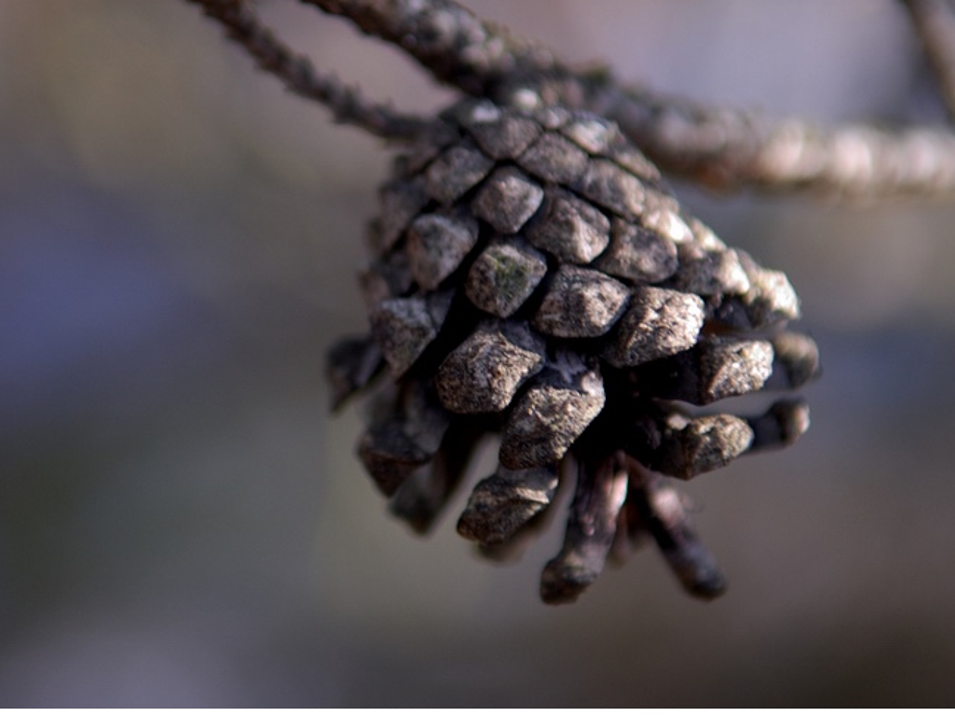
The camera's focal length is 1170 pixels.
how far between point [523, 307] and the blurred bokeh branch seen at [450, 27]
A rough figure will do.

My estimate is 25 mm.

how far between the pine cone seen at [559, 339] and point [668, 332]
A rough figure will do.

My estimate is 8 mm.

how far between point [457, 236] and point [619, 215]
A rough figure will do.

My estimate is 13 mm.

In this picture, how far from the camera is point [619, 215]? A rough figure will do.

About 91 mm from the camera.

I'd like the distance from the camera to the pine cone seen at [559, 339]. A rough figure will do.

Maybe 89 mm.

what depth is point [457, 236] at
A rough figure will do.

The camera is 90 mm from point [457, 236].

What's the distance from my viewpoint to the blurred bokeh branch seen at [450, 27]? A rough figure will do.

I'd say 99 mm.

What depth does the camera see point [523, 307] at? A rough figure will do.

Roughly 89 mm from the viewpoint.

